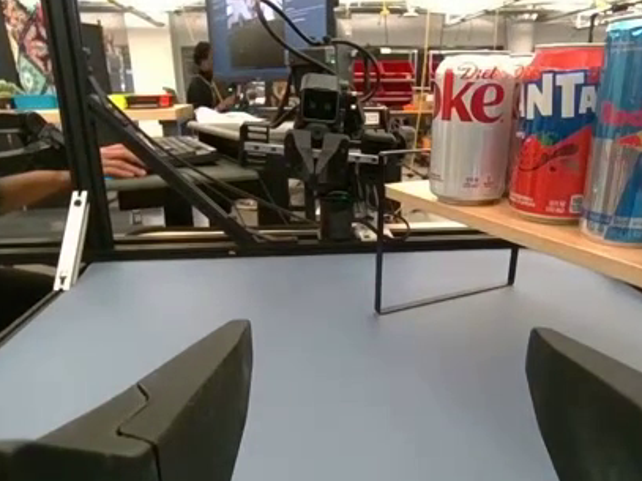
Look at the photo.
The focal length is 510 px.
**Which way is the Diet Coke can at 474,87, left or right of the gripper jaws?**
Right.

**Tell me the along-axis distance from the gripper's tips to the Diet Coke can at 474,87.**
33.0 centimetres.

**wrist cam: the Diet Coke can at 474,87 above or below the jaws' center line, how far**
Up 4.6 centimetres.

